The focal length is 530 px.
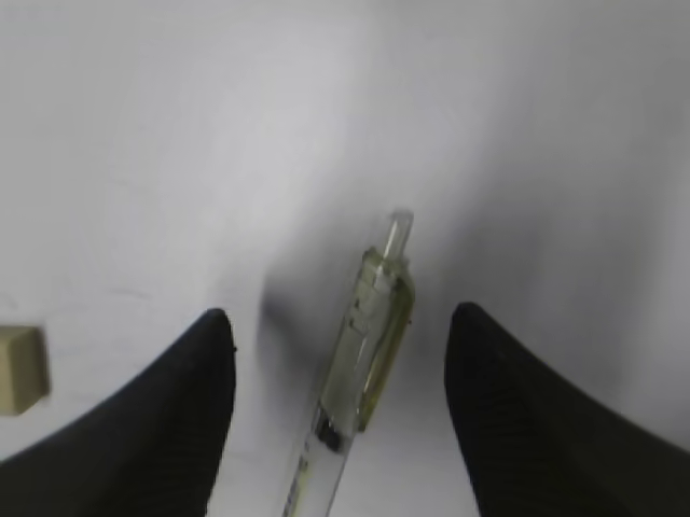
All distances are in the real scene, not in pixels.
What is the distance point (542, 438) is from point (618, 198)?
2.32 inches

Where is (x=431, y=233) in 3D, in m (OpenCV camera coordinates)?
(0.018, -0.001, 0.113)

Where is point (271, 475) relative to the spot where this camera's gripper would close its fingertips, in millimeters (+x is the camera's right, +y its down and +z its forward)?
(-17, 31, 6)

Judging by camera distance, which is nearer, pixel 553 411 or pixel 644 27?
pixel 553 411

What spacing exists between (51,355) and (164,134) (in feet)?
0.19

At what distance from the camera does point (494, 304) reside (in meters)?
0.12

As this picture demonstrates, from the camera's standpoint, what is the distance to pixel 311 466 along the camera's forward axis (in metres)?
0.13

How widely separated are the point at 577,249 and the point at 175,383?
83 mm

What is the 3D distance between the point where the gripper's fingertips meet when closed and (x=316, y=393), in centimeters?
1.2

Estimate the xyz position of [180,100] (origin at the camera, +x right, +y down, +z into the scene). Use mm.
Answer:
(-34, -29, 110)

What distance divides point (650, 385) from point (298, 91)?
99 millimetres

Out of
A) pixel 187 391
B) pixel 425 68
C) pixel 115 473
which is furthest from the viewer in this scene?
pixel 425 68

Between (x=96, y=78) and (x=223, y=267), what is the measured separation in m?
0.05

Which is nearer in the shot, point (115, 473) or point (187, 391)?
point (115, 473)

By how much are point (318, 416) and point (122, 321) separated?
0.05m

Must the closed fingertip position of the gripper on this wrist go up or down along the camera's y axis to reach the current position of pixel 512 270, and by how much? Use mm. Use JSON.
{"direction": "up", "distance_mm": 19}

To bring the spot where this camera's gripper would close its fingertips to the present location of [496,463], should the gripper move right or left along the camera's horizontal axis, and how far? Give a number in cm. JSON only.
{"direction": "right", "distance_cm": 2.6}

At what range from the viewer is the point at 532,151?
10.8cm

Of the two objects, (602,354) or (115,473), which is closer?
(115,473)

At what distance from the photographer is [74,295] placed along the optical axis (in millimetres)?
120

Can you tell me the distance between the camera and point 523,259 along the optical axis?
11.3cm

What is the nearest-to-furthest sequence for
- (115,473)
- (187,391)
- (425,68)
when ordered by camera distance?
(115,473)
(187,391)
(425,68)

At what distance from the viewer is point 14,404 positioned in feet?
0.41

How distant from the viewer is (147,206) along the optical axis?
11.5cm

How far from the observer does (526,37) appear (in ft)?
0.34

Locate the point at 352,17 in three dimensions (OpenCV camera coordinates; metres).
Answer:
(0.001, -0.044, 0.105)

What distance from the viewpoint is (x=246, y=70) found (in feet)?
0.35
